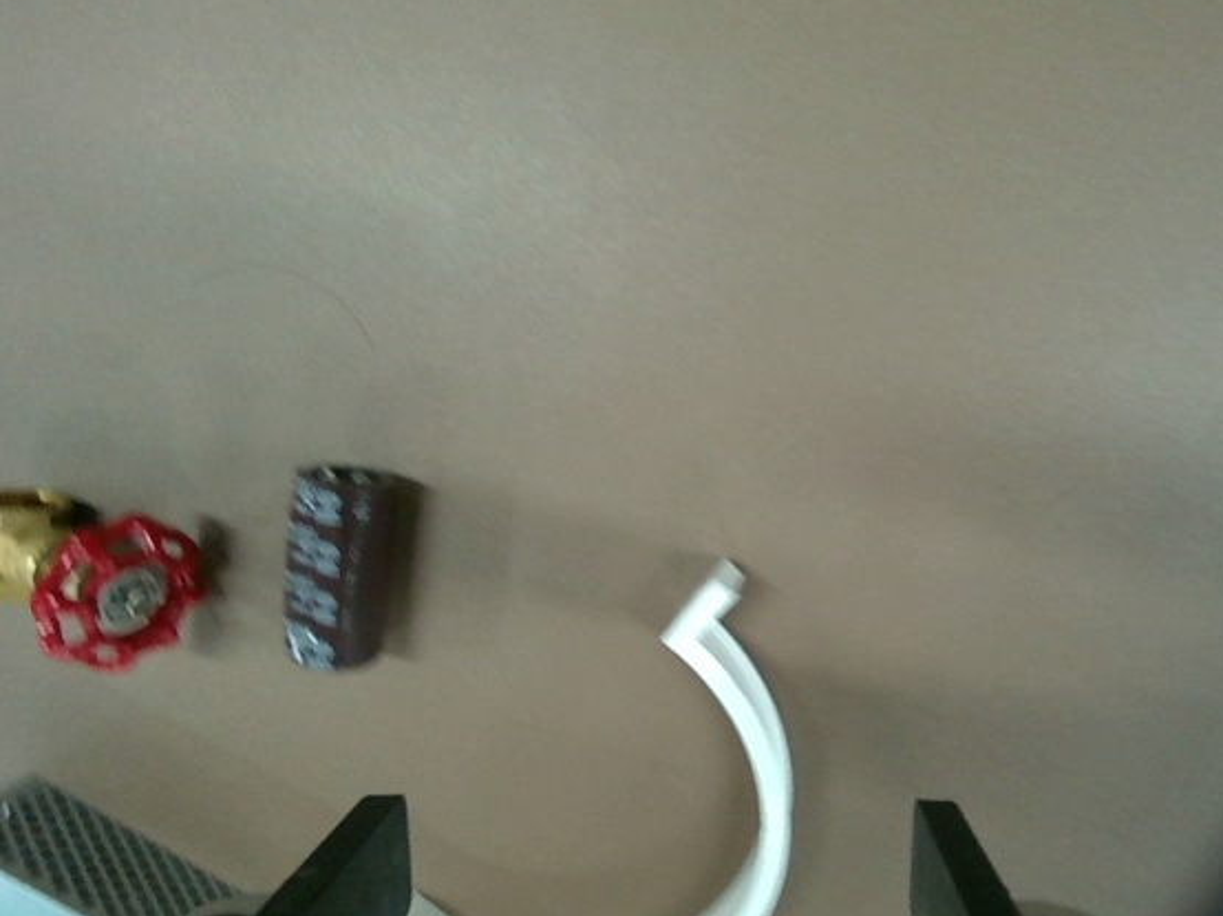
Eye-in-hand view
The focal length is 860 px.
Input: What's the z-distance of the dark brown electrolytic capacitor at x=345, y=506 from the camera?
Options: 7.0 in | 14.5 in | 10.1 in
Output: 10.1 in
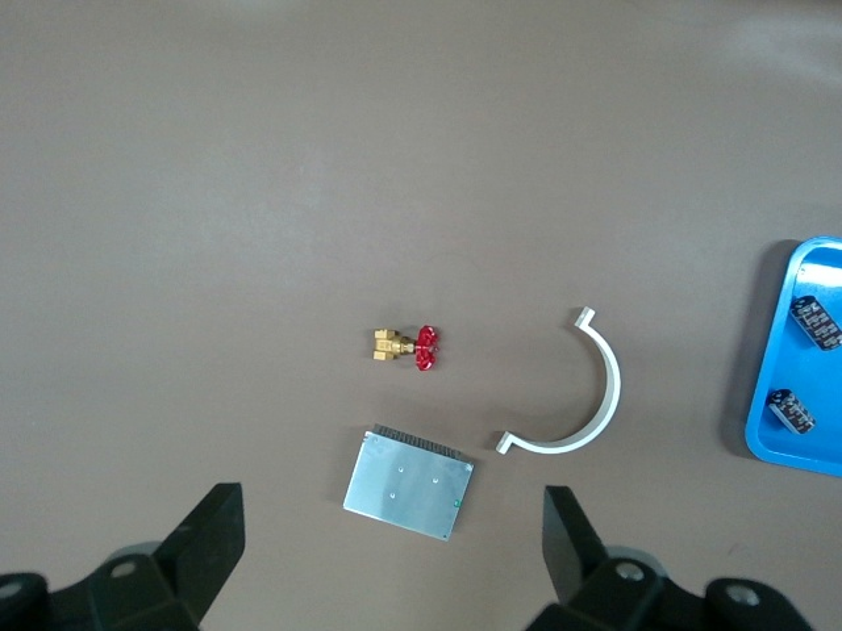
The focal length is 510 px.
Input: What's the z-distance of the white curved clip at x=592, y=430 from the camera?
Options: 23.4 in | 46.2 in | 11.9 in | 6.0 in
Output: 23.4 in
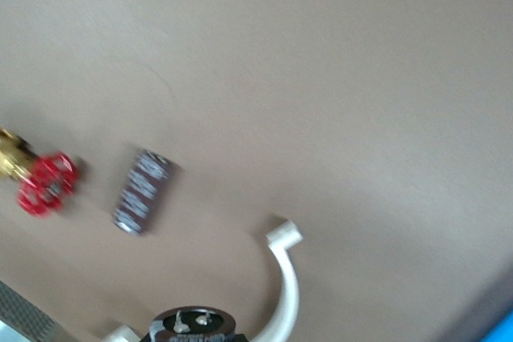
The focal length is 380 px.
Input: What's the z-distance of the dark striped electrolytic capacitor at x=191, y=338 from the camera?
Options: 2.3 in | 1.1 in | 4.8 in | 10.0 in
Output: 4.8 in
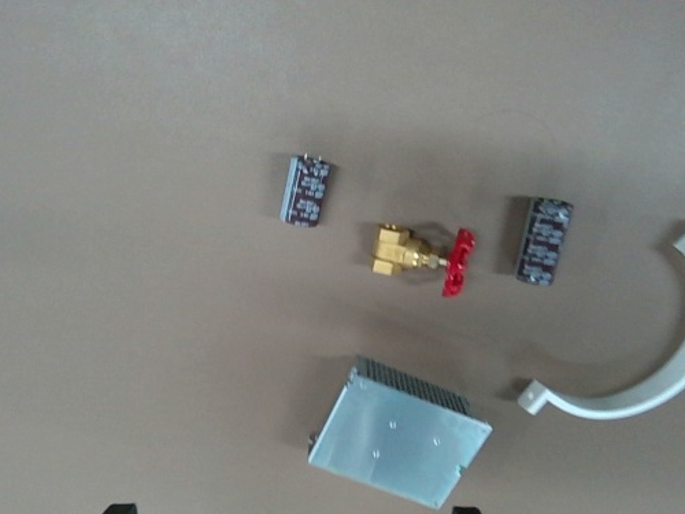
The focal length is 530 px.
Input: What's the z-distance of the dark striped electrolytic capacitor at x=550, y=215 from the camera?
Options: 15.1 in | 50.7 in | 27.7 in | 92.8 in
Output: 15.1 in
